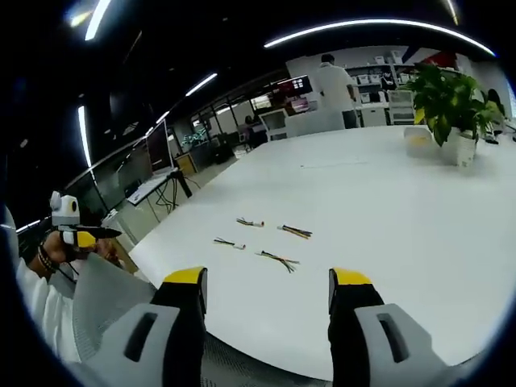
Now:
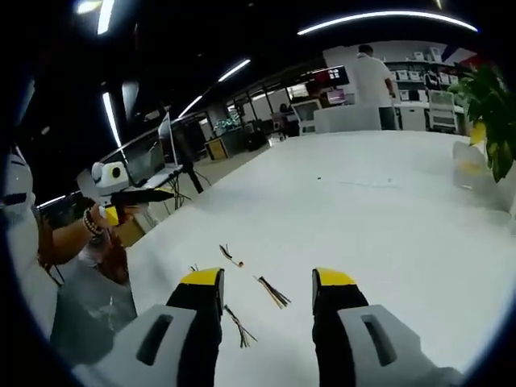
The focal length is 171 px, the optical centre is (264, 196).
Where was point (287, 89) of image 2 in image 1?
[251, 101]
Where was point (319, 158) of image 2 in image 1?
[297, 154]
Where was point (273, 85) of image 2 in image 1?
[237, 98]
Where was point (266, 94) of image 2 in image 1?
[230, 107]
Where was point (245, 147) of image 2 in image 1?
[212, 160]
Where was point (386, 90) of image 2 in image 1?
[348, 95]
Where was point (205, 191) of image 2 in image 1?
[195, 193]
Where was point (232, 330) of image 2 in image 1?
[276, 267]
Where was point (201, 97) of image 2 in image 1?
[168, 112]
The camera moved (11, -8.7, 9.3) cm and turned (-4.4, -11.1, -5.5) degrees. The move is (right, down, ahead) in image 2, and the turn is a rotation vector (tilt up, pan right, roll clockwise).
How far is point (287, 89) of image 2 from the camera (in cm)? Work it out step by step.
In image 1: (251, 101)
Lens distortion: too large to triangulate
Estimated depth ≈ 456.1 cm
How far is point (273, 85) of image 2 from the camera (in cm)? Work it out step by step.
In image 1: (237, 98)
Lens distortion: too large to triangulate
Estimated depth ≈ 463.6 cm
